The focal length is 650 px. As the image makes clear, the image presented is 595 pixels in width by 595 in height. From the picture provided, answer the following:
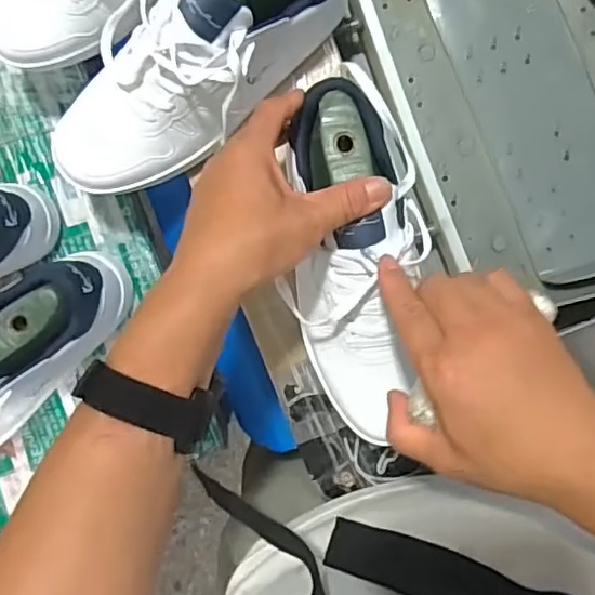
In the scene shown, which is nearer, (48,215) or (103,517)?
(103,517)

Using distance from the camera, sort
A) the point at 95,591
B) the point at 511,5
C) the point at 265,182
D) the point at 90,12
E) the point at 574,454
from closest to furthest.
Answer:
the point at 95,591 → the point at 574,454 → the point at 265,182 → the point at 90,12 → the point at 511,5

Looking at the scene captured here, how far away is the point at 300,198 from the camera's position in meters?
0.403

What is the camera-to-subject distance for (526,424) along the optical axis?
35.0 cm

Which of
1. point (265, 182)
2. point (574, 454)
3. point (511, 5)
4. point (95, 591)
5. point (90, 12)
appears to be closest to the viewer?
point (95, 591)

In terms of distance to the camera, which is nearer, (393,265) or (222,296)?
(222,296)

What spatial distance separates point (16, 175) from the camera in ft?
2.075

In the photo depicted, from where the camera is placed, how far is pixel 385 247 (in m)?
0.441

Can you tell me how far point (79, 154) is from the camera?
517mm

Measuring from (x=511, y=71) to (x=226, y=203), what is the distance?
1.205 feet

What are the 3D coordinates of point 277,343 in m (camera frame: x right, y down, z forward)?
(-0.017, 0.039, 0.576)

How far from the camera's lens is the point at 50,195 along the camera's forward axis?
0.638m

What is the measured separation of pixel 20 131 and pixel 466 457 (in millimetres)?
514

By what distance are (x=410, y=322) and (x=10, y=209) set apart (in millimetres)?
359

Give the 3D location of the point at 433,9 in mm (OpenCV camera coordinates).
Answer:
(132, -280, 604)

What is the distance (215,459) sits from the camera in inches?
53.17

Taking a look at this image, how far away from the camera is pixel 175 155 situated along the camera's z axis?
0.516m

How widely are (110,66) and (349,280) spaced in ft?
0.806

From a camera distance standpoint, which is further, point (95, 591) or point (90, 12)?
point (90, 12)

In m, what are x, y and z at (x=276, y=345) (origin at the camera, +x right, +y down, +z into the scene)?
(-0.018, 0.041, 0.576)

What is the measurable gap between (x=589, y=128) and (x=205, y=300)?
1.456 feet

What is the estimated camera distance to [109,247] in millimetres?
640

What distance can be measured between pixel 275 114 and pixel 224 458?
3.412ft
